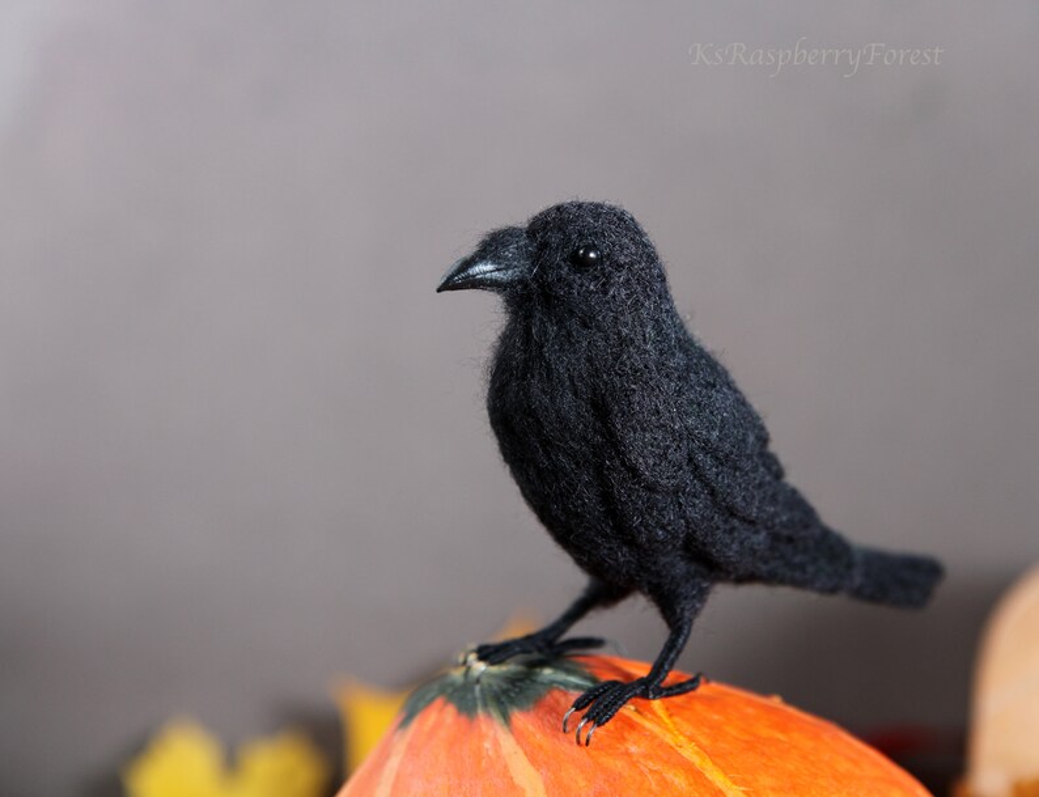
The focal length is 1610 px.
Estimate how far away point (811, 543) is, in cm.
36.6
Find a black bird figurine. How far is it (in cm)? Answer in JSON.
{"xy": [641, 445], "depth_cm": 32.0}
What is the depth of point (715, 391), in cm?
33.3
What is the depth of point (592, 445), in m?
0.322
